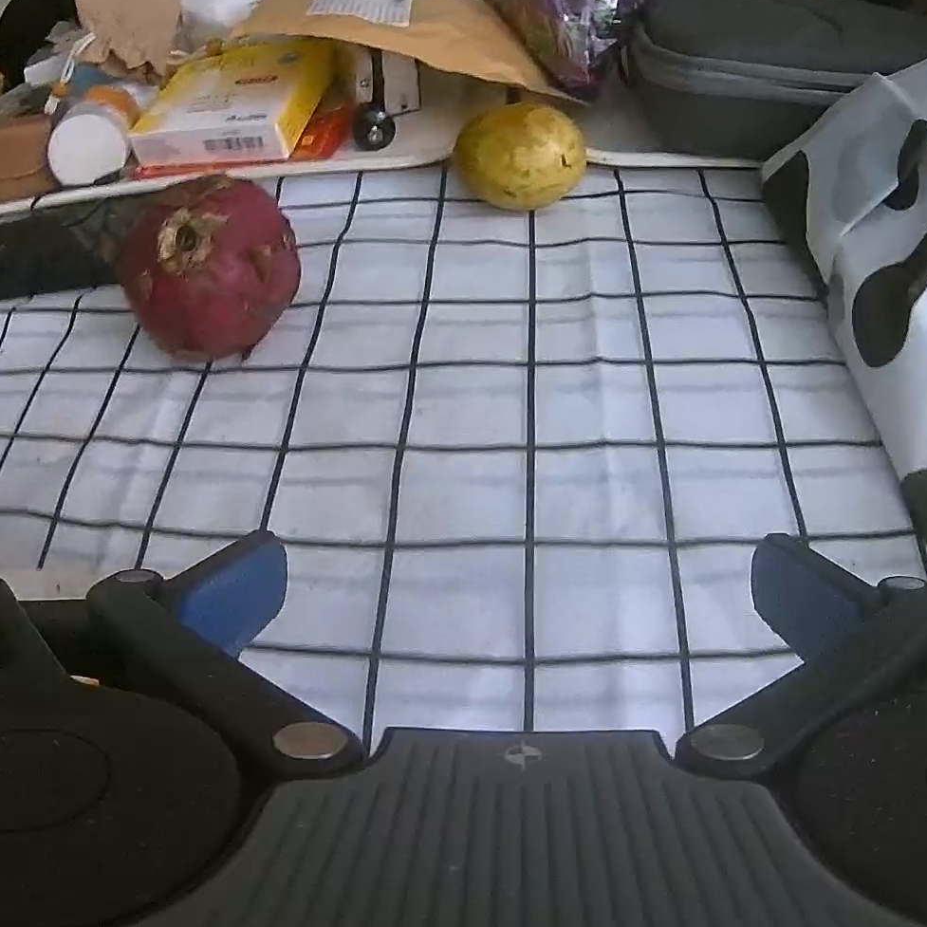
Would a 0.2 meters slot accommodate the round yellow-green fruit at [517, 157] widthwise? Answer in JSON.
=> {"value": true}
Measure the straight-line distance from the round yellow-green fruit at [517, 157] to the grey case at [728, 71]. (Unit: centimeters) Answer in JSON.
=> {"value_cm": 11.2}
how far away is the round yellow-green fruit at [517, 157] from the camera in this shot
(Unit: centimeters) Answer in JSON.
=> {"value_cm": 32.0}
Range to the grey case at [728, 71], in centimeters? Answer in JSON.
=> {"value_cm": 31.4}
